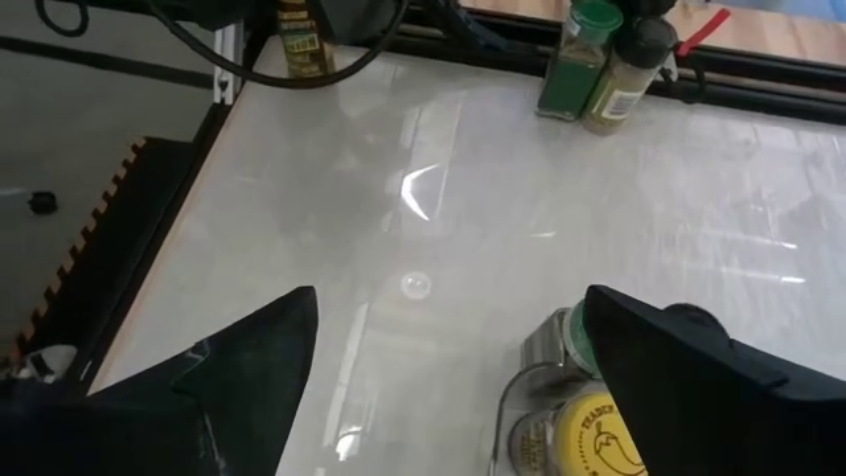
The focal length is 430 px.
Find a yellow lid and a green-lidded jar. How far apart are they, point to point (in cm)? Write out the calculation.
Yellow lid: pixel (598, 451), depth ~ 19.5 cm
Green-lidded jar: pixel (595, 20), depth ~ 35.0 cm
Difference in the image plane ~ 28.2 cm
Depth difference = 35.0 - 19.5 = 15.5 cm
Total distance = sqrt(difference in the image plane**2 + depth difference**2) = sqrt(28.2**2 + 15.5**2) = 32.2 cm
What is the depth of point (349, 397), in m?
0.308
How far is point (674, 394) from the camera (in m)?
0.078
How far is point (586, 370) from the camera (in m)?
0.229
